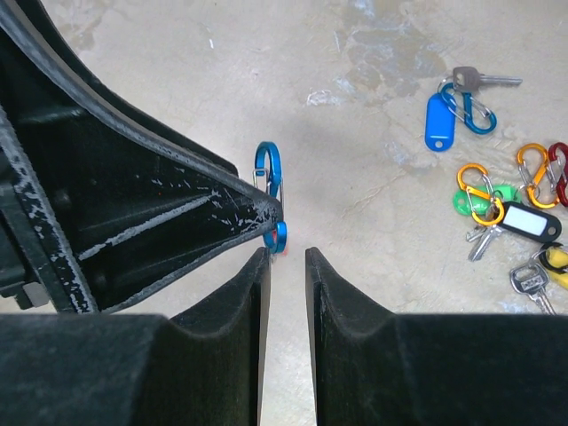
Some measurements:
Question: Suppose two grippers wait at opposite side edges of the image. Which one, left or right, has the shorter reach to the blue tag @ (440, 120)?
Answer: right

Question: Counting pixel rows from the top of the image, which of the green tag @ (508, 193) or the blue tag @ (440, 120) has the higher row index?
Answer: the green tag

Question: If you stood opposite the camera facing the lens, which side is the blue clip @ (470, 102) on, left or right?
Answer: left

